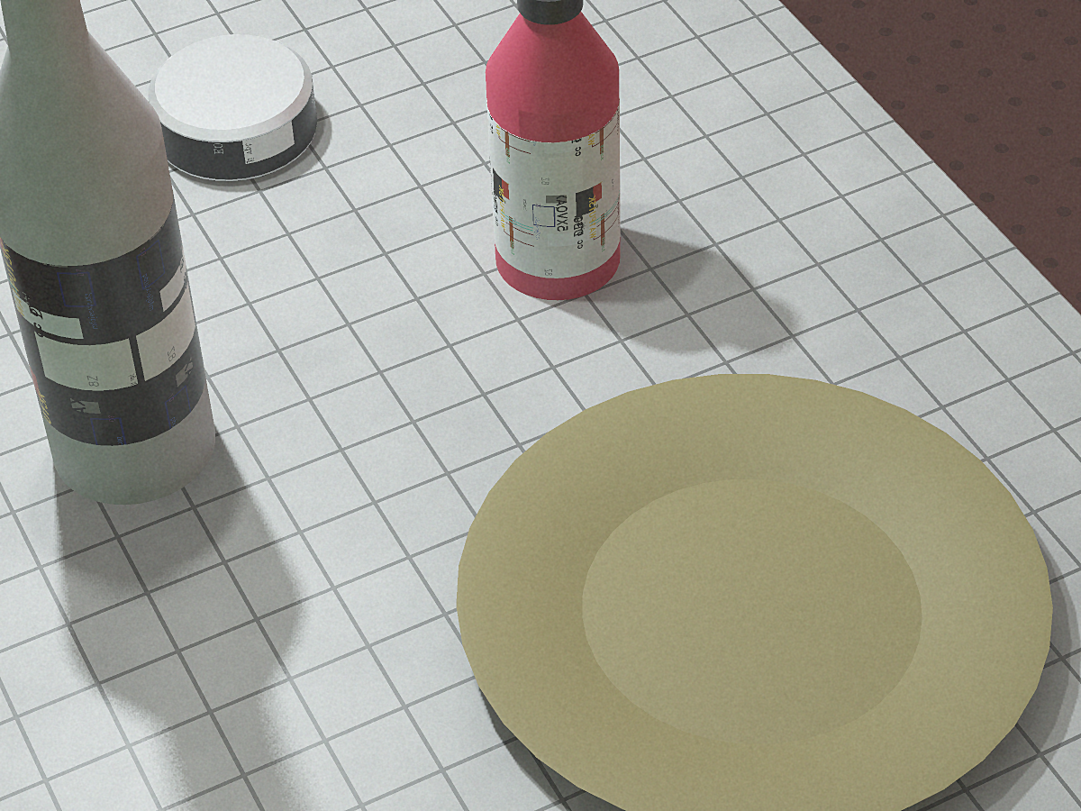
nearer to lens (pixel x=801, y=590 / the can at x=234, y=107): pixel x=801, y=590
the plate at x=754, y=600–pixel x=168, y=131 distance: 407 mm
the plate at x=754, y=600 depth (from camera): 1102 mm
